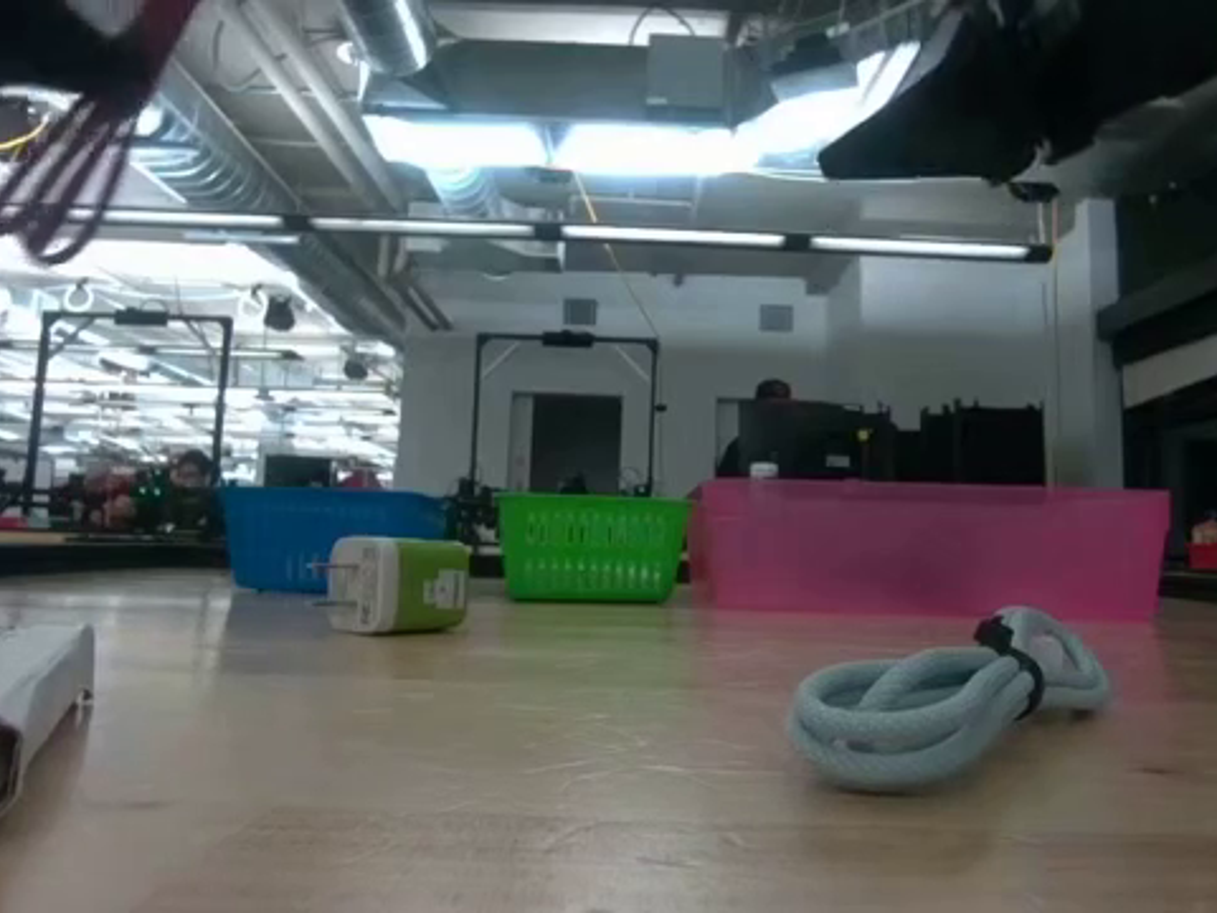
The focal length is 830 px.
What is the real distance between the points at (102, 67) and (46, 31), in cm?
1.6
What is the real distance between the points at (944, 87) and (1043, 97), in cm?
3.8
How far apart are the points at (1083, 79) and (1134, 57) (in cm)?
7.0
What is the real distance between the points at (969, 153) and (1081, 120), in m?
0.055
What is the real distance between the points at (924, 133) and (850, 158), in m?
0.029
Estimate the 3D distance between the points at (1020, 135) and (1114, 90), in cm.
5.6
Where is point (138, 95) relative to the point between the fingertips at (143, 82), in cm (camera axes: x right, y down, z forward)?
-0.2, 0.4, 0.1
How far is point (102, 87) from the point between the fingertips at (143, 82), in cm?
1.2
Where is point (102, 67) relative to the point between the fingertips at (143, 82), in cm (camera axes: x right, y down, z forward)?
-0.7, 0.0, -1.0
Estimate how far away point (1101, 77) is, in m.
0.239
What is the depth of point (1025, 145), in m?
0.299
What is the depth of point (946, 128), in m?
0.321
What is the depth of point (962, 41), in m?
0.307
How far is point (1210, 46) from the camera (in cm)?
29.4
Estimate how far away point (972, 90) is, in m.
0.317
